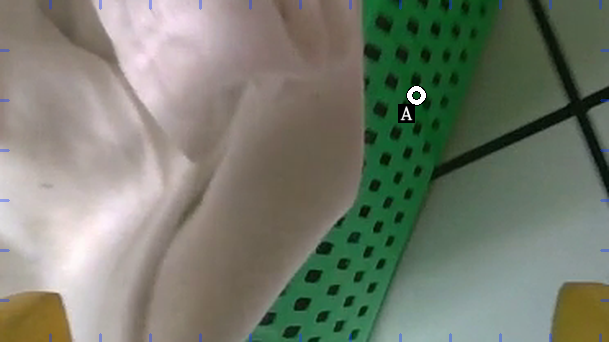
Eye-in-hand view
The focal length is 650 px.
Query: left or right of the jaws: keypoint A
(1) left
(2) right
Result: 2
